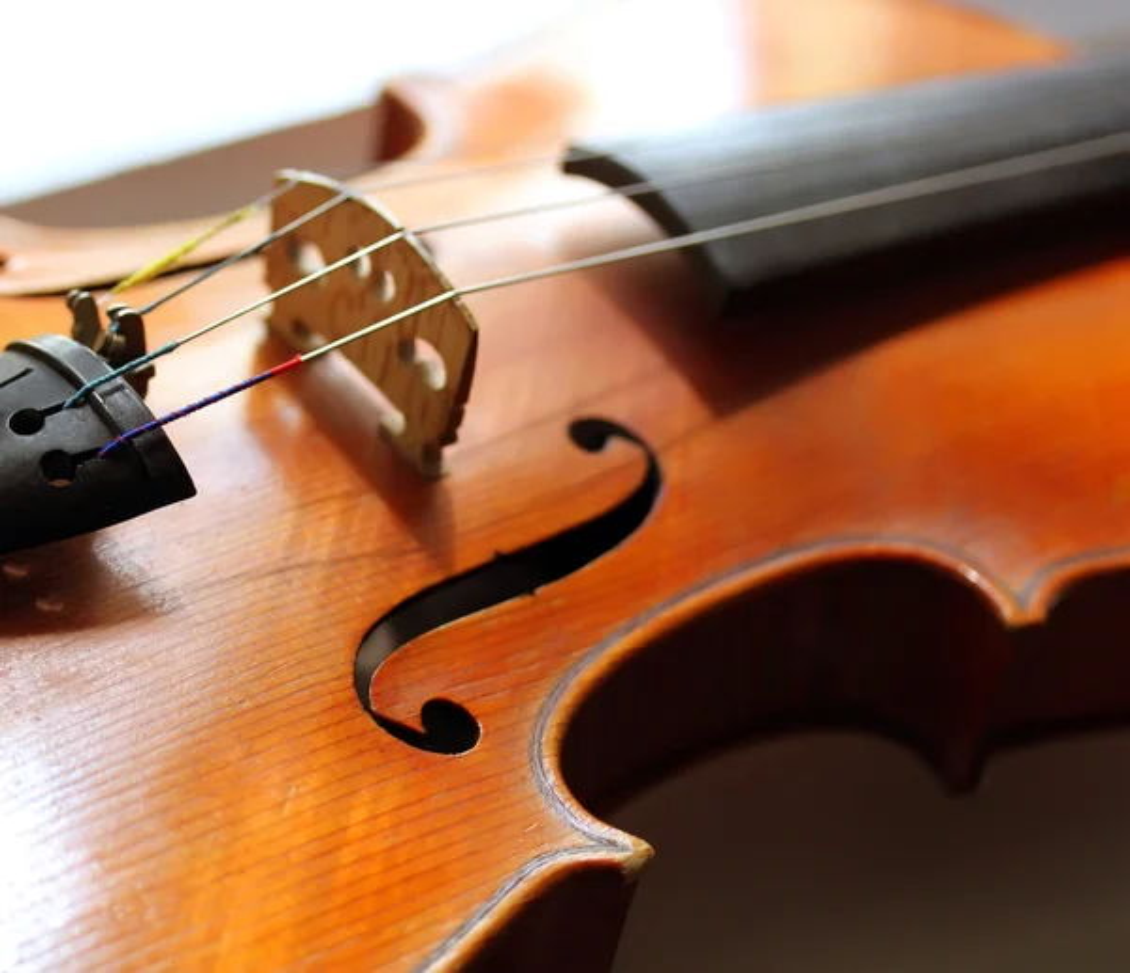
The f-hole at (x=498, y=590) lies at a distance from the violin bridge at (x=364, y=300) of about 0.042 metres.
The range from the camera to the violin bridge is 0.238 metres.
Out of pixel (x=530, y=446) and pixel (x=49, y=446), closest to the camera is pixel (x=49, y=446).
